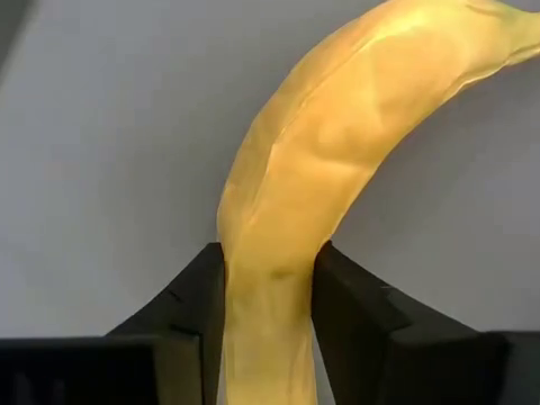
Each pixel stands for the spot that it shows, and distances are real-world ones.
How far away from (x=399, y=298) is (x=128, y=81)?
10.9 centimetres

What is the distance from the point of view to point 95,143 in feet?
0.429

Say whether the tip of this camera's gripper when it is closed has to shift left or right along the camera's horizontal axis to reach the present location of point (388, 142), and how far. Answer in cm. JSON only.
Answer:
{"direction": "right", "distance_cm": 2.7}

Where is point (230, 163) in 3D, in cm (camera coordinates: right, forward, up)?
(-1.4, 12.7, 1.3)

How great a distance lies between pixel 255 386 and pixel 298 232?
0.156 feet

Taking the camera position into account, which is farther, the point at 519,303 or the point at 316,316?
the point at 519,303

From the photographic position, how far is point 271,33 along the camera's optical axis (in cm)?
11.6

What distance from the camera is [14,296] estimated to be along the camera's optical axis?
0.151 m

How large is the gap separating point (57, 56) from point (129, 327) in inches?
4.42

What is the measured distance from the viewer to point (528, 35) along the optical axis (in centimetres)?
9.1

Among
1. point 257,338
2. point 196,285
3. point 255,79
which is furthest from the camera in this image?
point 255,79

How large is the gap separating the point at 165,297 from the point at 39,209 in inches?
4.01

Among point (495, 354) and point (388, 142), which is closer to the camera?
point (495, 354)

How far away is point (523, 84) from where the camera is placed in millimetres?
111

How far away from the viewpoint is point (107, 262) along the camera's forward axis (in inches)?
5.56

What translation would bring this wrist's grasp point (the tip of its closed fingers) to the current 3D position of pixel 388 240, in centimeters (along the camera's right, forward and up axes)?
(3.8, 1.6, 0.5)

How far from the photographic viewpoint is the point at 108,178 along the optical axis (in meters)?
0.133

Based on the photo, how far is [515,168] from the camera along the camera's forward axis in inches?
4.59

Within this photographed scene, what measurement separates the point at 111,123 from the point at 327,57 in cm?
8.3

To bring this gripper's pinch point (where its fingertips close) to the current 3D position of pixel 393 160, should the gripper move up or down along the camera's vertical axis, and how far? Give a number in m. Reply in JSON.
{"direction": "up", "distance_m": 0.031}

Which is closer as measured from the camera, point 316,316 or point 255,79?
point 316,316

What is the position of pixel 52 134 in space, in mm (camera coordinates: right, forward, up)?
(-83, 132, 26)

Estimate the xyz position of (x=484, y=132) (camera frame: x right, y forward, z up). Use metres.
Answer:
(0.064, 0.115, 0.021)

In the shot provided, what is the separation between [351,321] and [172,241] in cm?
8.2

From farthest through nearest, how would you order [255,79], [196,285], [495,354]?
1. [255,79]
2. [196,285]
3. [495,354]

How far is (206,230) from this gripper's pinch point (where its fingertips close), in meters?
0.035

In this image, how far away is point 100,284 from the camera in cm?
14.4
